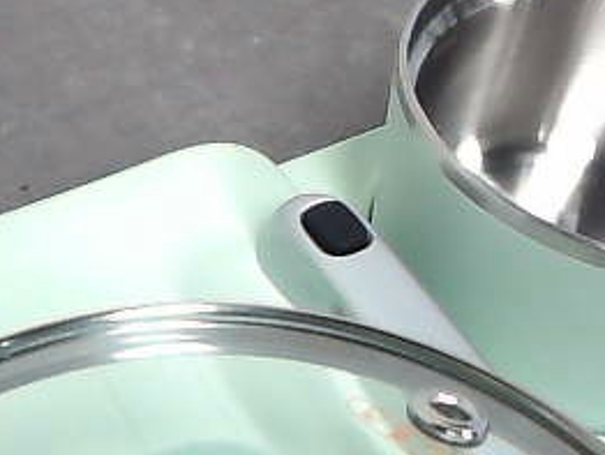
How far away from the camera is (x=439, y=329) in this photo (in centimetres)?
29.4

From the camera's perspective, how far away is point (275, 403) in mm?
182

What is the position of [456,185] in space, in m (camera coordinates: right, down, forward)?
(0.045, -0.012, 0.315)

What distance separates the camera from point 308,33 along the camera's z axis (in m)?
0.573

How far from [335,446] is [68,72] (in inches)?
15.43

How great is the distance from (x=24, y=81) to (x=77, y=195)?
0.185 m

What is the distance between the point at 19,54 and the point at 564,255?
34.0 centimetres

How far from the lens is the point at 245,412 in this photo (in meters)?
0.181

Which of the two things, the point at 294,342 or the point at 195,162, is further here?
the point at 195,162

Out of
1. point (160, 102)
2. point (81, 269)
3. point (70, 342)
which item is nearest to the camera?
point (70, 342)

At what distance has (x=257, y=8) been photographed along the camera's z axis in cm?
58.5

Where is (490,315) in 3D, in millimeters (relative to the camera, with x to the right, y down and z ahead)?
(59, 28, 333)

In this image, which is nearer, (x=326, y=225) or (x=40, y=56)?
(x=326, y=225)

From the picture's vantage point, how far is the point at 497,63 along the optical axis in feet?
1.334

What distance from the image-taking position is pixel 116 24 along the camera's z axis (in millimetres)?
565

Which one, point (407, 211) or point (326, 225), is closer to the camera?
point (326, 225)

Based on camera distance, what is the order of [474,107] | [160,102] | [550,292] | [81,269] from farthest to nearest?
[160,102] → [474,107] → [81,269] → [550,292]

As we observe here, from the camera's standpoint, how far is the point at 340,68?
557mm

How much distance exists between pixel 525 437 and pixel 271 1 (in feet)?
1.477

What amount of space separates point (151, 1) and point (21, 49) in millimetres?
79

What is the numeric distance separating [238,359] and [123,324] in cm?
2.2

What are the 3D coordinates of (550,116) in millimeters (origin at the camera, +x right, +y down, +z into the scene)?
(99, -44, 433)

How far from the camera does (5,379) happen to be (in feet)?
0.544
